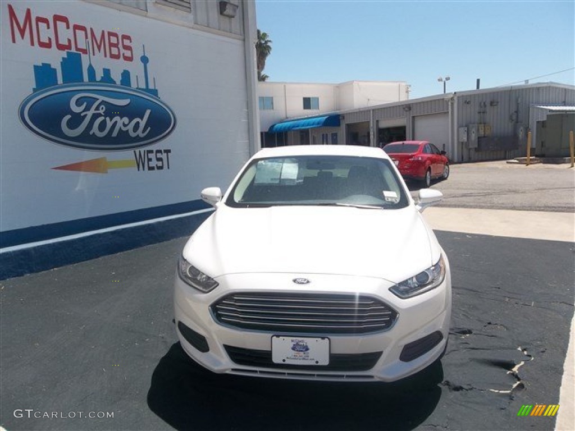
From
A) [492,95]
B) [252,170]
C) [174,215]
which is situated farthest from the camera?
[492,95]

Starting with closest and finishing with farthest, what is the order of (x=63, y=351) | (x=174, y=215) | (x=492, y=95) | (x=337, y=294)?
(x=337, y=294) < (x=63, y=351) < (x=174, y=215) < (x=492, y=95)

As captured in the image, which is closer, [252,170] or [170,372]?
[170,372]

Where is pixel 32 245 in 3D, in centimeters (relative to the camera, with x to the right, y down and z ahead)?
(-321, 38, 548)

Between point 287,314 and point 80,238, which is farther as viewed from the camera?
point 80,238

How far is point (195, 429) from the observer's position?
8.38 ft

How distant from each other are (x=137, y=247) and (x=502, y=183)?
12.3 m

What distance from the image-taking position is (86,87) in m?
6.26

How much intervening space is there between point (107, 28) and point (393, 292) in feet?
20.0

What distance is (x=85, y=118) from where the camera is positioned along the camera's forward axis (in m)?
6.27

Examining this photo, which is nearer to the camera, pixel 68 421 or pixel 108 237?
pixel 68 421

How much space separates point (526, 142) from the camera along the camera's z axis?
25.5 m

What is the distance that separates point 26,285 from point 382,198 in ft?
13.9

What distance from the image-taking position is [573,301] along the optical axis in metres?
4.43

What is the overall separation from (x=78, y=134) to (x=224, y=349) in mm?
4849

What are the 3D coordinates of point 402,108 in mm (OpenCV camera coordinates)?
(7026, -6547, 26469)

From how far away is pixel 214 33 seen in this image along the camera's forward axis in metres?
8.38

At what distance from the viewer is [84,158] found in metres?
6.28

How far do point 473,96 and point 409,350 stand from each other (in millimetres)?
24296

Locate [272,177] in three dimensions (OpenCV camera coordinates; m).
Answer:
(-0.15, -0.36, 4.18)

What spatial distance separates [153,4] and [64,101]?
7.80ft

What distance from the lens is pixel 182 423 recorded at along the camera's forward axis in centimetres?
261

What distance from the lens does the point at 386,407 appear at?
2.74 meters
